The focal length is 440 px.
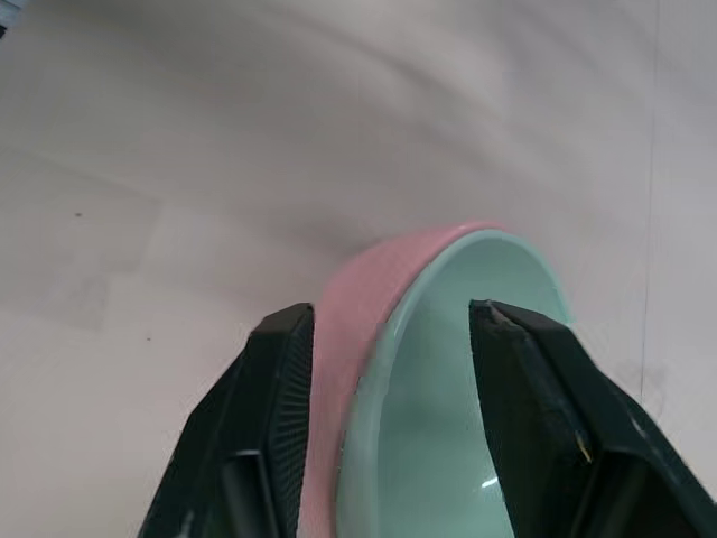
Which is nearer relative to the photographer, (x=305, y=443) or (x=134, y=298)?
(x=305, y=443)

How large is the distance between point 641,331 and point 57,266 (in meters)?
0.350

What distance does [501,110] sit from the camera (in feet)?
0.863

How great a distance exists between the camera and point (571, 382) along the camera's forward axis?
63 mm

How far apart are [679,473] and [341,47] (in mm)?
214

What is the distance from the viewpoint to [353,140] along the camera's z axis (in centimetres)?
20.9

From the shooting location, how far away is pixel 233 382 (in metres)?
0.068

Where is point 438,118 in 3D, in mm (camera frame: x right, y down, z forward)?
(46, -81, 238)

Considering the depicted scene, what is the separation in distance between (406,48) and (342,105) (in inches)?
2.28

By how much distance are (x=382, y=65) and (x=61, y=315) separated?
0.183 m

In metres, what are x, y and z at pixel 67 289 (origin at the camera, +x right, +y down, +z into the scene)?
(-0.098, 0.007, 0.150)

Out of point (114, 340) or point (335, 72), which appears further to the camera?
point (335, 72)

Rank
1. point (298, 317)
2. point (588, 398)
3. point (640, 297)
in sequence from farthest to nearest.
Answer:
point (640, 297)
point (298, 317)
point (588, 398)

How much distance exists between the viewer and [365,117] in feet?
0.707

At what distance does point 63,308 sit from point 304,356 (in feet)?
0.361

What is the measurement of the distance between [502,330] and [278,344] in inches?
1.54

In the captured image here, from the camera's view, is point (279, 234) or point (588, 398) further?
point (279, 234)

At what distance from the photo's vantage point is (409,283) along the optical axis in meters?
0.124

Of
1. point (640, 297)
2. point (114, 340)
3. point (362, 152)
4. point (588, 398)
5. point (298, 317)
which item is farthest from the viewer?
point (640, 297)

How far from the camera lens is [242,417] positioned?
6.2cm

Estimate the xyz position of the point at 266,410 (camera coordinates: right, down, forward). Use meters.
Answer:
(-0.012, 0.020, 0.063)

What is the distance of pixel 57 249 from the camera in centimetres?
15.0

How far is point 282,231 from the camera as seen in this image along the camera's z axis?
183mm
